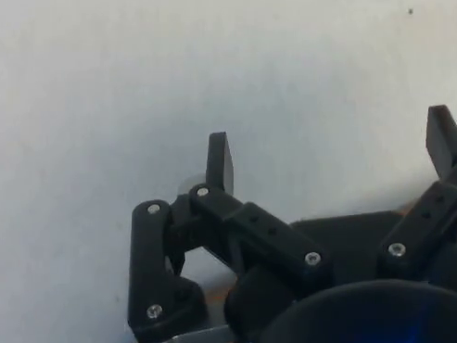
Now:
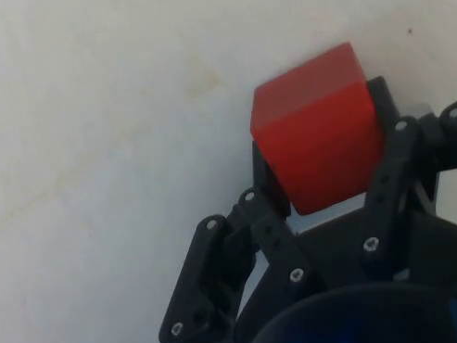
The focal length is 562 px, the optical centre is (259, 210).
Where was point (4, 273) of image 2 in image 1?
[20, 3]
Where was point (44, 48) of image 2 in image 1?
out of view
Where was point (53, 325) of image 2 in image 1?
[51, 85]
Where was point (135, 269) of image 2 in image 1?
[166, 39]
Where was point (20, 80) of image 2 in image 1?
out of view
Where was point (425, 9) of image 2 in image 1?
out of view
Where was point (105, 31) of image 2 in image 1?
out of view
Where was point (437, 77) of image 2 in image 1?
out of view
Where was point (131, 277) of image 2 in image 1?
[158, 48]
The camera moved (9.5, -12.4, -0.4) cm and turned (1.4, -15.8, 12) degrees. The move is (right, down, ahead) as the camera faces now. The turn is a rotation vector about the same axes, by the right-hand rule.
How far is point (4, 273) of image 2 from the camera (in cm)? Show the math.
Match in image 1: (20, 3)
Lens distortion: small
With the camera's turn undone = (20, 3) rotated by (-1.4, 15.8, -12) degrees = (156, 68)
Disparity in y = 68 - 273 = -205 px
Pixels from centre = 68 - 210 = -142 px
Depth = (focal length * move down - pixels from centre * move ahead) / disparity = (562 * (-12.4) - (-142) * (-0.4)) / (-205) = (-6968.8 - 56.8) / (-205) = -7025.6 / (-205) = 34.3 cm
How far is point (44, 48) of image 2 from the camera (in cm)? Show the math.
Match in image 1: out of view, so can't triangulate
Estimated depth: about 27.0 cm
